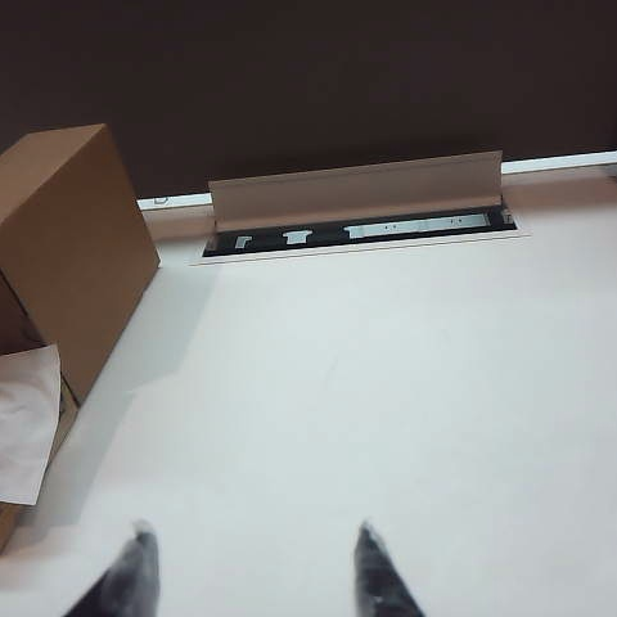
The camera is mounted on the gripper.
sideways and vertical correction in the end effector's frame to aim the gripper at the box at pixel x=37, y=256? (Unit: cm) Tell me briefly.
Go 22.2 cm left and 13.2 cm down.
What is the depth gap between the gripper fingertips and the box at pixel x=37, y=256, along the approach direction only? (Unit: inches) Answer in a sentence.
Depth-wise, along the approach, the box at pixel x=37, y=256 lies in front of the fingers by 14.1 in.
